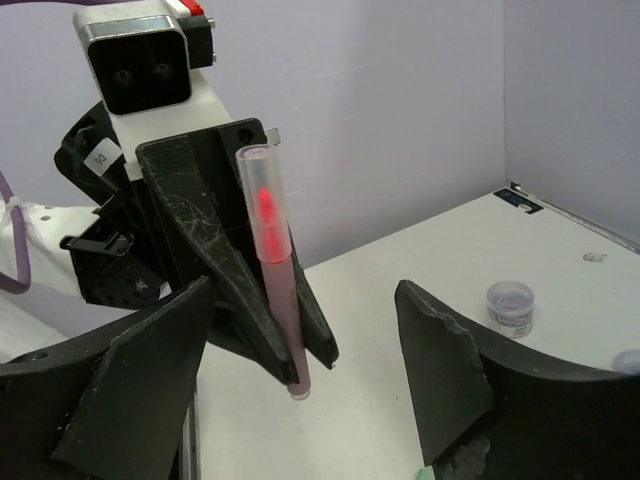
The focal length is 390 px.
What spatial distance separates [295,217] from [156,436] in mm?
683

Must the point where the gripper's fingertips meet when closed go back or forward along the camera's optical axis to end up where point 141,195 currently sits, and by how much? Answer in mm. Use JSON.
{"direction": "forward", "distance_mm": 44}

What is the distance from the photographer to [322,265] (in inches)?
30.68

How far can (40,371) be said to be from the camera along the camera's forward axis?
6.2 cm

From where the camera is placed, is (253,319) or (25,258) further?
(25,258)

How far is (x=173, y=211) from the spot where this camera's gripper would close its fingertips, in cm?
7.0

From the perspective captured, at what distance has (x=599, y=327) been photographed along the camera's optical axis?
0.507 meters

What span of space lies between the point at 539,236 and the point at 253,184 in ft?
2.267

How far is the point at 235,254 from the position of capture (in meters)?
0.166

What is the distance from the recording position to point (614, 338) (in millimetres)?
489

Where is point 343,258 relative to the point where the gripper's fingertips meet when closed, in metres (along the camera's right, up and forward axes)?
(0.052, -0.008, 0.630)

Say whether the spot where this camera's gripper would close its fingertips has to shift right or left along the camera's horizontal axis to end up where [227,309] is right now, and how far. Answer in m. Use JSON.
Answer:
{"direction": "left", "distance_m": 0.034}

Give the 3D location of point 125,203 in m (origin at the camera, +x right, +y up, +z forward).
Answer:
(-0.134, 0.029, 0.267)

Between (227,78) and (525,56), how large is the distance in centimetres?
52.4

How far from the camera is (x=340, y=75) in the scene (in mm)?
670

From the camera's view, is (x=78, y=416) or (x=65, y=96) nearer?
(x=78, y=416)

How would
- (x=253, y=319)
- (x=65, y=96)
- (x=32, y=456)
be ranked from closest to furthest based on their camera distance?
(x=32, y=456) → (x=253, y=319) → (x=65, y=96)

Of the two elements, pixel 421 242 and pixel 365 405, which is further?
pixel 421 242

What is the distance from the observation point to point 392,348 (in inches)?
22.42

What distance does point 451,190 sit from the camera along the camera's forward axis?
85.1 centimetres

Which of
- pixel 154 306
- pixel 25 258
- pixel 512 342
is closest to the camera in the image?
pixel 512 342

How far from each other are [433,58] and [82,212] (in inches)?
24.91

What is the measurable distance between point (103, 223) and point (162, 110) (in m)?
0.149

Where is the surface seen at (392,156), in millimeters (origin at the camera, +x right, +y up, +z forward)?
(142, 176, 770)

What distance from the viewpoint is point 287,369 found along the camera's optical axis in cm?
14.4

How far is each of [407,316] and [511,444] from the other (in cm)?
7.0

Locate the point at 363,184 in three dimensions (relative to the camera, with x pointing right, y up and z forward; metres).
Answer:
(0.086, 0.122, 0.783)
